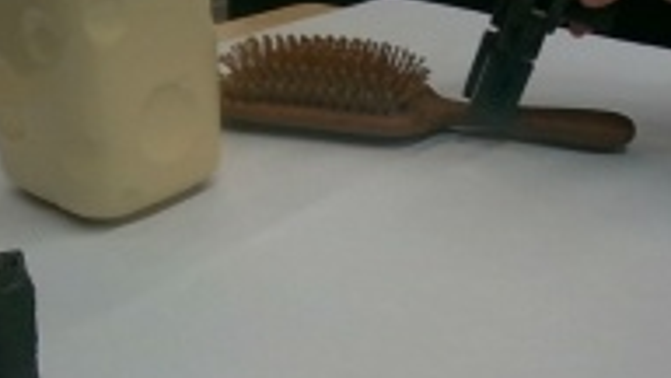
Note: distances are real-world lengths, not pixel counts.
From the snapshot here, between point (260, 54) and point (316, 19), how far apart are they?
0.855ft

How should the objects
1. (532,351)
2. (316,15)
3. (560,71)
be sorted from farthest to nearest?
1. (316,15)
2. (560,71)
3. (532,351)

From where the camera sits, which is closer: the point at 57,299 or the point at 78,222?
the point at 57,299

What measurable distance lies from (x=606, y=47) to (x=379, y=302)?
0.422 meters

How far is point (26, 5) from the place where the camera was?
292 mm

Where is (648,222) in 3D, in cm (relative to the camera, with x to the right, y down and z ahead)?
(14.5, 1.6, 34.9)

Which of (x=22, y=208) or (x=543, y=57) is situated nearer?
(x=22, y=208)

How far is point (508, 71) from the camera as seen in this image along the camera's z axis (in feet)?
1.308

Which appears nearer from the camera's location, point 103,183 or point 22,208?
point 103,183

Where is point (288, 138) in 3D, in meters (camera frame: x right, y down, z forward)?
(-0.026, -0.028, 0.428)

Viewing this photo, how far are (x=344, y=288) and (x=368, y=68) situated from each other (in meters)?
0.180

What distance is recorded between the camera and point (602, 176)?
1.290 ft

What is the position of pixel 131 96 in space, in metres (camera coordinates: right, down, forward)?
(-0.081, -0.036, 0.308)

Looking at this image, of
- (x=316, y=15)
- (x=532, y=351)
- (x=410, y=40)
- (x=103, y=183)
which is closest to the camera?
(x=532, y=351)

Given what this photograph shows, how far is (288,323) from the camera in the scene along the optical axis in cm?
26.8

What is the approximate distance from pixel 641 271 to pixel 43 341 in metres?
0.233

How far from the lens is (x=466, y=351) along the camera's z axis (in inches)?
10.14

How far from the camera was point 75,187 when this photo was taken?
31.8cm

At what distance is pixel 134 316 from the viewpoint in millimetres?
270

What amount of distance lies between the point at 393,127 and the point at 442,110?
3.5 cm

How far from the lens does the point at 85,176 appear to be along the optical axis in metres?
0.315

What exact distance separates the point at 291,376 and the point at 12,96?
0.174 m

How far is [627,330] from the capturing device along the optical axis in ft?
0.893
